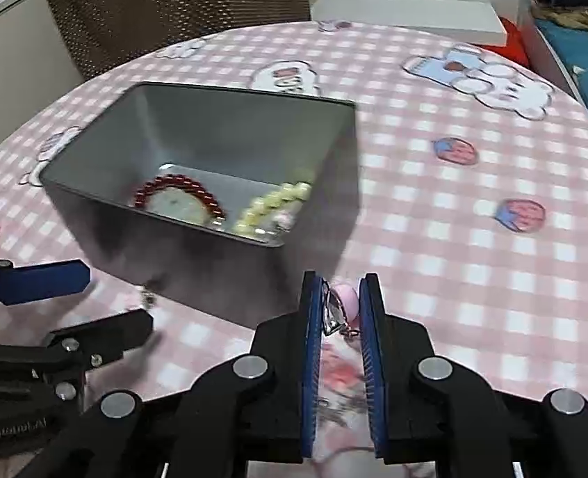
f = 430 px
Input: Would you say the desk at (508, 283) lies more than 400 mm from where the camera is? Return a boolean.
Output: false
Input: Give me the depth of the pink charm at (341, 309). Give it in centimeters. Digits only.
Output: 13.0
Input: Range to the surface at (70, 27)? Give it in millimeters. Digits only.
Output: 865
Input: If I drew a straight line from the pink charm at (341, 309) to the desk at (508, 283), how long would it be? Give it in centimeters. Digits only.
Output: 11.1
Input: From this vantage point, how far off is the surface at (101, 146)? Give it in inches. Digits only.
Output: 9.0
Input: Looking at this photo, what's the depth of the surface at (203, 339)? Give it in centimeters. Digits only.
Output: 19.9
